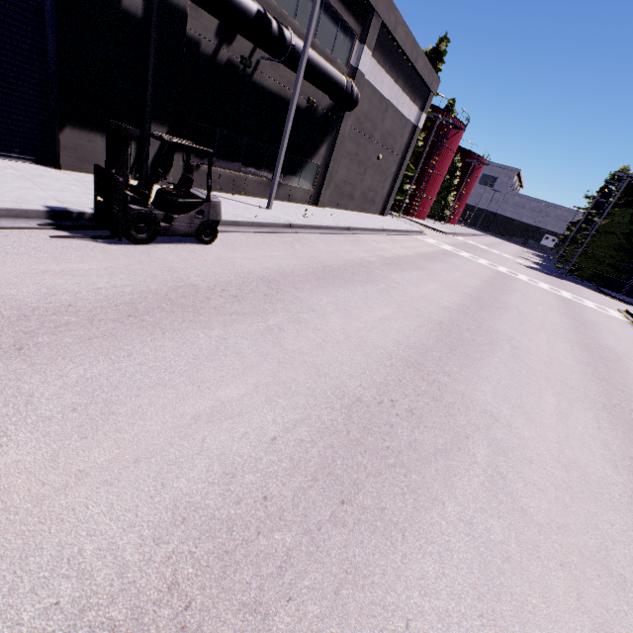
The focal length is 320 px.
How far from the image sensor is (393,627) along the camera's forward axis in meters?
2.25

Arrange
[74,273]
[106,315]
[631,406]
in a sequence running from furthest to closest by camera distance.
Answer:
[631,406] > [74,273] > [106,315]

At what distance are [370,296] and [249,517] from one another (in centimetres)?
669

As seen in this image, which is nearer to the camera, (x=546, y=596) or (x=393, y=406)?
(x=546, y=596)

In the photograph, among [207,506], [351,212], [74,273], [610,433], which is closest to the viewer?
[207,506]

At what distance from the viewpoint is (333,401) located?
4.25 metres

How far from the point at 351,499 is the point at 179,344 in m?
2.89

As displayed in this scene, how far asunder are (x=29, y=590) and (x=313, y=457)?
7.28 feet

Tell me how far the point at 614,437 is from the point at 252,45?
1619 centimetres

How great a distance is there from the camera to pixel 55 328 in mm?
3865

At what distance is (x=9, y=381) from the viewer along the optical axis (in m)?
3.05

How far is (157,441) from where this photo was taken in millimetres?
2961

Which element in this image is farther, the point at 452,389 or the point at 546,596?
the point at 452,389

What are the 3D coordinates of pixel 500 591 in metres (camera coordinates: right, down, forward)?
(1.57, 2.35, 2.70)

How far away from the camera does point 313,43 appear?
14.3m

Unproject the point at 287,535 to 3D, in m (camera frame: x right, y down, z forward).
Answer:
(-0.24, 1.78, 2.58)

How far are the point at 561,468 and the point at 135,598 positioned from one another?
5208 mm

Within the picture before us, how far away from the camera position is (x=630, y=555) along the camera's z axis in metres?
3.46

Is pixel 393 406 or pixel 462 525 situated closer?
pixel 462 525

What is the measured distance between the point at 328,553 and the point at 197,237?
24.2ft

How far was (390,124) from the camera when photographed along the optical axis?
899 inches

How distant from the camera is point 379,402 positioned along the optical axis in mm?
4531

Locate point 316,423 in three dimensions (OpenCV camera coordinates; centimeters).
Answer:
(-1, 128, 378)
